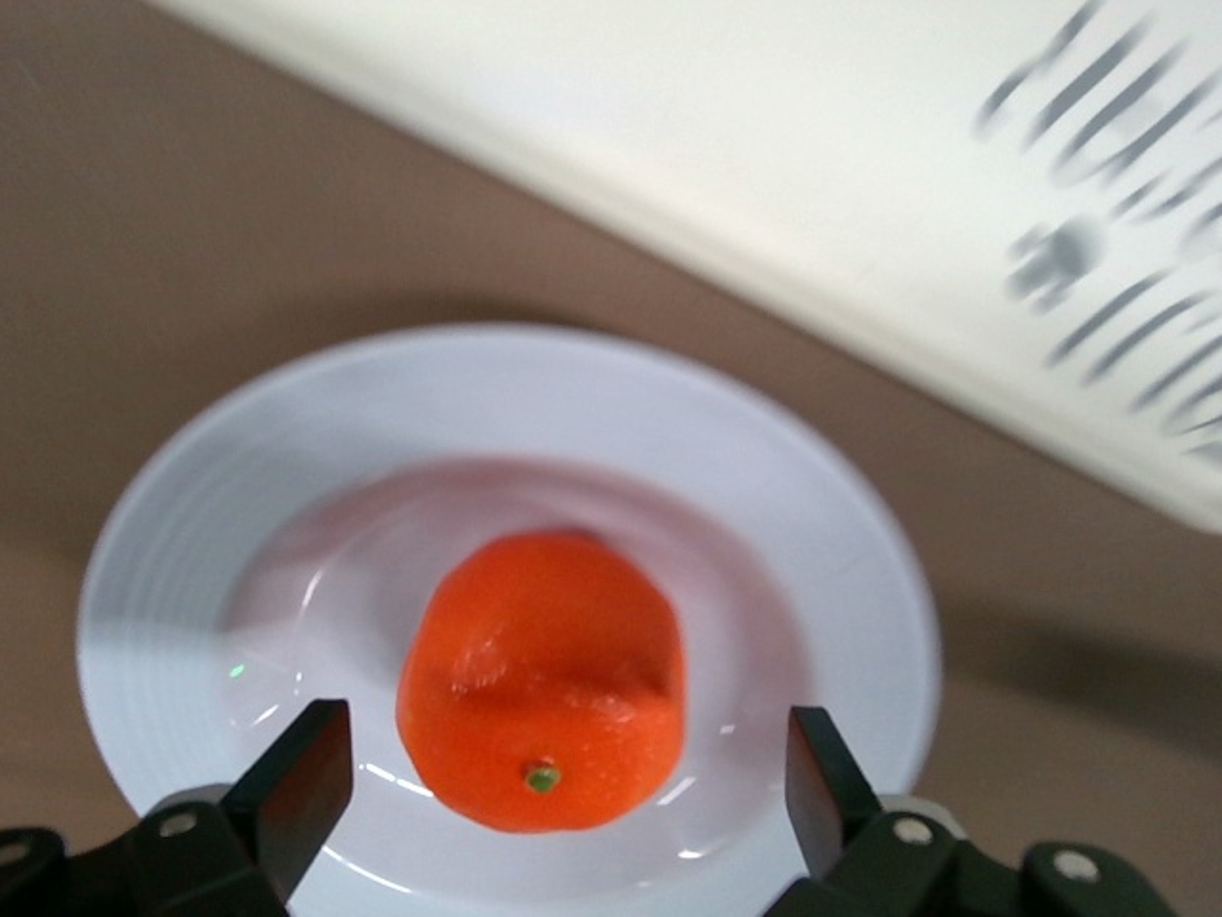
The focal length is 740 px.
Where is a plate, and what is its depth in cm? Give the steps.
Pixel: (821, 553)
Opposite edges: (79, 621), (934, 621)
Apparent size = 934 - 79 = 855 px
True size ≈ 21.3 cm
Depth = focal length · true size / apparent size = 740 · 21.3 / 855 = 18.4 cm
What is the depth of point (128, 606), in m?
0.182
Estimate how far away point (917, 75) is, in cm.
15.2
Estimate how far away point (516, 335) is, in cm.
15.6
